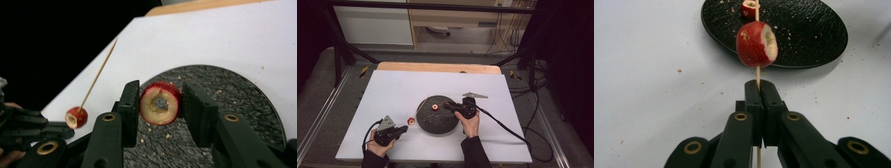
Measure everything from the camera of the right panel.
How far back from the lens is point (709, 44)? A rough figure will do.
Close to 8in.

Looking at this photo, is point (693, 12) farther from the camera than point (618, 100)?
yes

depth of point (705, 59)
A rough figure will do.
Roughly 7in.

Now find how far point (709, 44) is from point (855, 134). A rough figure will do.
Around 8in, point to point.

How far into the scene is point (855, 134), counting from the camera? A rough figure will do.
Close to 6in.

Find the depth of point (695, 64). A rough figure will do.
I'd estimate 7in.

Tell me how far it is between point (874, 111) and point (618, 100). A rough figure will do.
10in or so.

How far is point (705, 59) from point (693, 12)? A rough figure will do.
Close to 4in.

